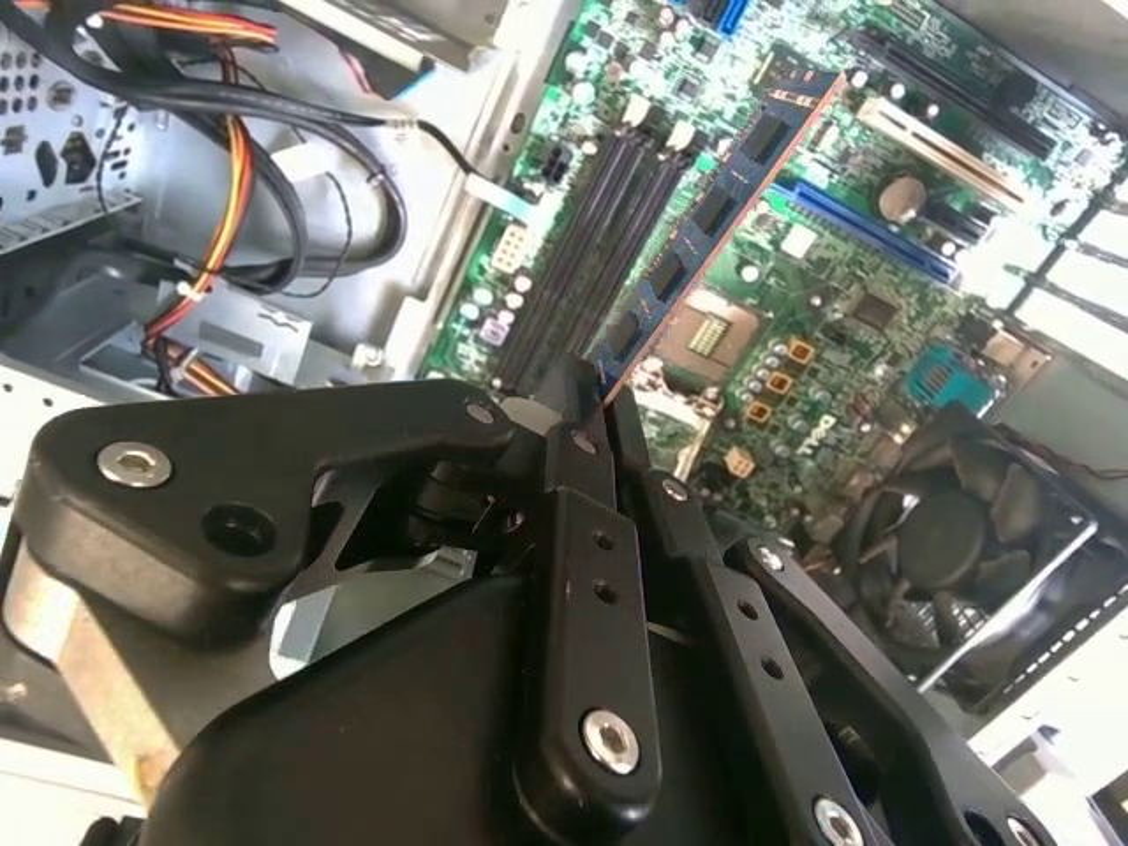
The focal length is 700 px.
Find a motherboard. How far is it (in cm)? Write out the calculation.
Location: (926, 189)
Endpoints: (530, 123), (1022, 345)
Span in the image = sqrt((1022 - 530)^2 + (345 - 123)^2) = 540 px
Actual span: about 24.7 cm
Depth = focal length * actual span / span in the image = 700 * 24.7 / 540 = 32.0 cm
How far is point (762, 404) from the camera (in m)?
0.354
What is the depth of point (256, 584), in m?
0.065
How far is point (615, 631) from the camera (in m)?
0.076
